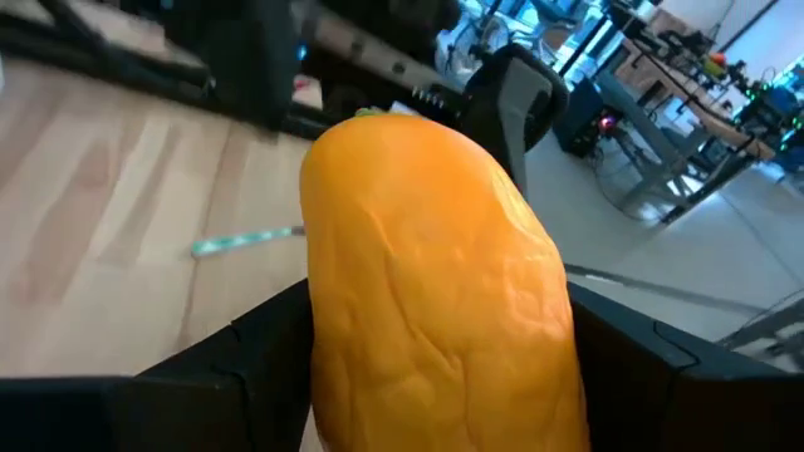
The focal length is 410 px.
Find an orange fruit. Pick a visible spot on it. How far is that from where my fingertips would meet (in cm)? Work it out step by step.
Where the fingertips would meet: pixel (439, 293), depth ~ 10.9 cm
Orange fruit: pixel (447, 374), depth ~ 6.6 cm
Ahead = object depth - fingertip depth = 6.6 - 10.9 = -4.3 cm
Right of the fingertips ~ -0.3 cm
Down from the fingertips ~ 0.6 cm
Distance = sqrt(ahead**2 + right**2 + down**2) = sqrt((-4.3)**2 + (-0.3)**2 + 0.6**2) = 4.4 cm
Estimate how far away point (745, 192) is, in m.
4.75
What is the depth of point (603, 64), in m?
3.75
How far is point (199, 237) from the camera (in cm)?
46.1
